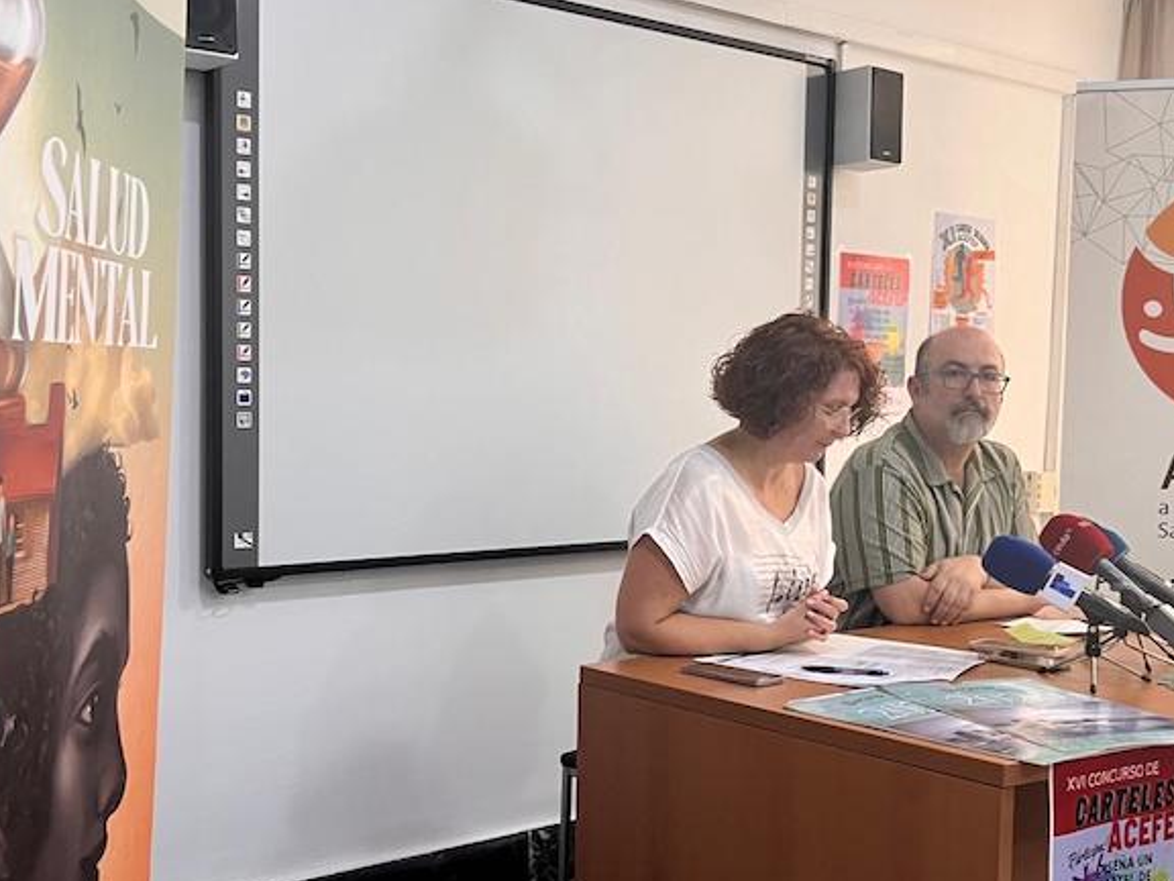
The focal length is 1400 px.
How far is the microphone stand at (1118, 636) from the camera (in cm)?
208.2
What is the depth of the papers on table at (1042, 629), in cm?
245.5
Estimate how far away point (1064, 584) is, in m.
2.053
